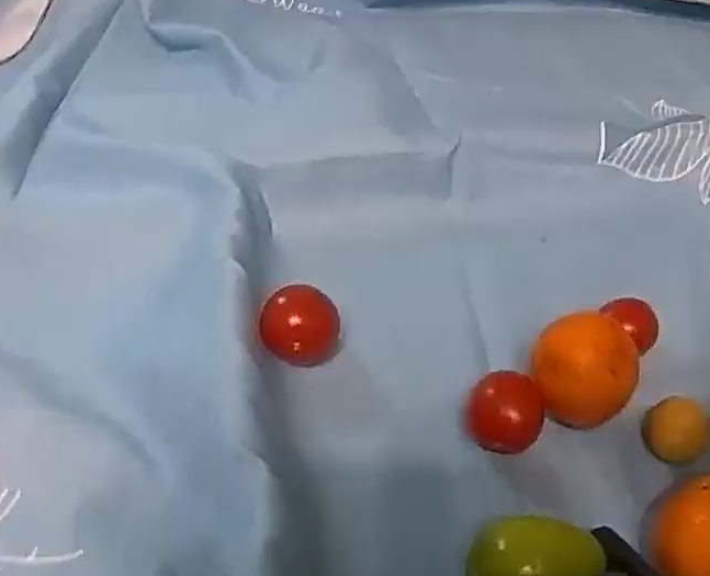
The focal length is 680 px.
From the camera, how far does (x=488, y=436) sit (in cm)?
22.8

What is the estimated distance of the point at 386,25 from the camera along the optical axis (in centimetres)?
50.9

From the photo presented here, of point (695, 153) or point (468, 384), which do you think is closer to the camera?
point (468, 384)

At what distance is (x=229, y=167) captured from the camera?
30.2 centimetres

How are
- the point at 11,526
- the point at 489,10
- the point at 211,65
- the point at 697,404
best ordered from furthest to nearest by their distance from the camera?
1. the point at 489,10
2. the point at 211,65
3. the point at 697,404
4. the point at 11,526

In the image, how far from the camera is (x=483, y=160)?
1.095ft

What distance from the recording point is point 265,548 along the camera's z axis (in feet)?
0.57

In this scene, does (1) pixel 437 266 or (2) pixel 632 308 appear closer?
(2) pixel 632 308

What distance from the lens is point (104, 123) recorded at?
39.0cm

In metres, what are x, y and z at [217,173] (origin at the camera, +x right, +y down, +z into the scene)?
(-0.061, -0.053, 0.300)

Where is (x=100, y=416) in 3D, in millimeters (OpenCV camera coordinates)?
(-95, 46, 235)

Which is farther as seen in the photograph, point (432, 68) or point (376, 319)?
point (432, 68)

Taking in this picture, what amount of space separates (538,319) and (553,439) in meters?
0.06

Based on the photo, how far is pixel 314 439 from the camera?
0.24 metres

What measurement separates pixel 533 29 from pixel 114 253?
15.66 inches

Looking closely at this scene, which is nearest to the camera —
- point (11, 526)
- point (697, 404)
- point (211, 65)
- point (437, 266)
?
point (11, 526)

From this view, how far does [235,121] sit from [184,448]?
8.59 inches

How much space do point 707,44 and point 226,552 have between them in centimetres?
58.3

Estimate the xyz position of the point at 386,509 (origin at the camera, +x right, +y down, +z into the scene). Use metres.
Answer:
(0.011, 0.074, 0.219)

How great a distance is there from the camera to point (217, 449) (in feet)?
0.67

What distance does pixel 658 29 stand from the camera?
54.1cm

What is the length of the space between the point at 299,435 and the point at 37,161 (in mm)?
241

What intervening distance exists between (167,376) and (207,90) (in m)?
0.24
